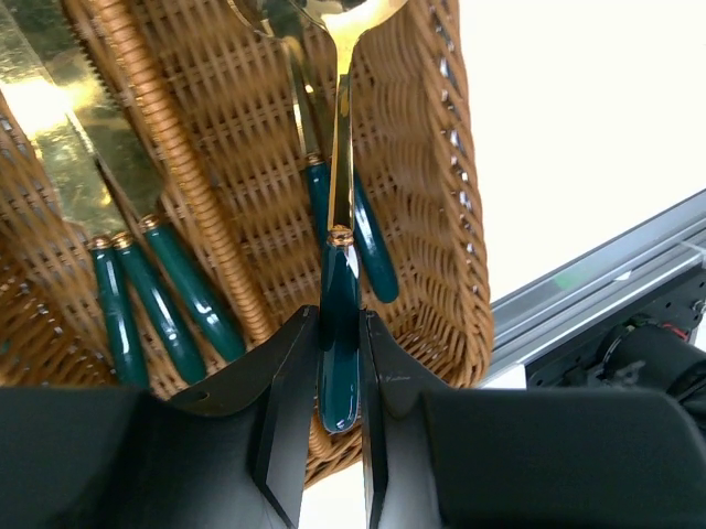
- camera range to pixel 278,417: 8.5 cm
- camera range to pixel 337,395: 13.2 cm
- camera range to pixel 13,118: 15.6 cm
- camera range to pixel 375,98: 20.0 cm
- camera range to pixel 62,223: 17.7 cm
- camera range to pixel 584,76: 25.2 cm
